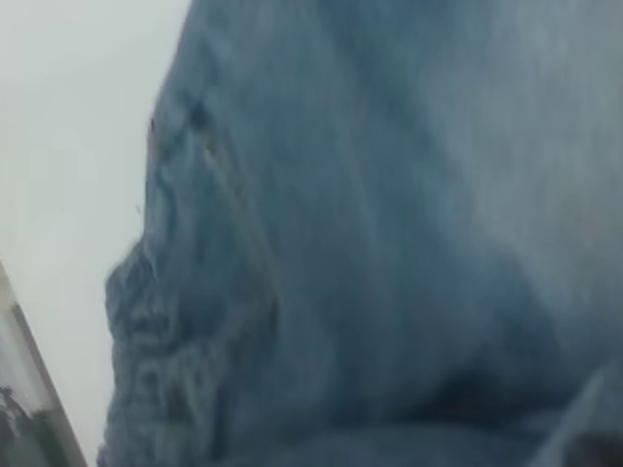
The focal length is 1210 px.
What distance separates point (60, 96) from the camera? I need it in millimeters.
593 mm
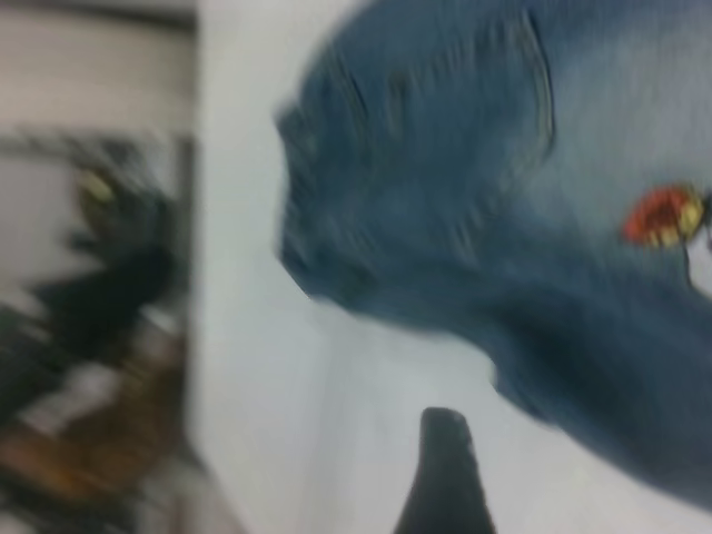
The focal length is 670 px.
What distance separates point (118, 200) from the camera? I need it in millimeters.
1553 mm
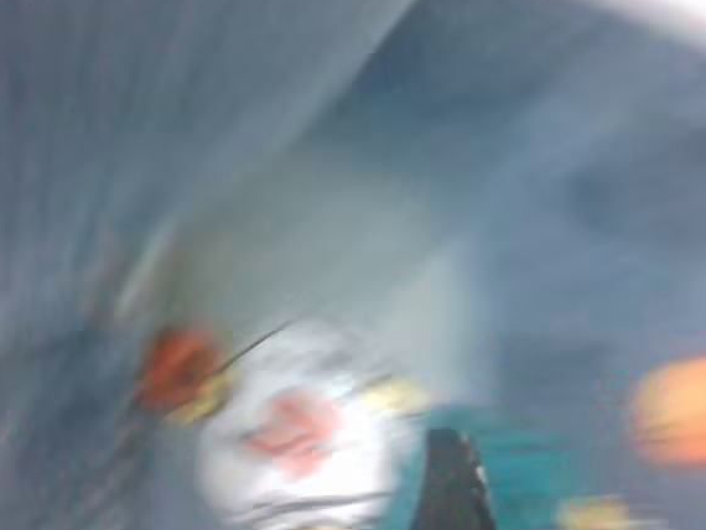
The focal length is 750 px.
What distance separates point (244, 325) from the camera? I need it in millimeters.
260 mm
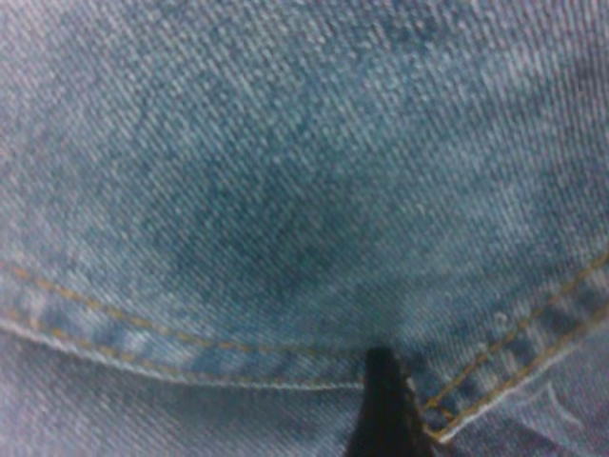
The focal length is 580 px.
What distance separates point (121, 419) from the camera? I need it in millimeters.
108 mm
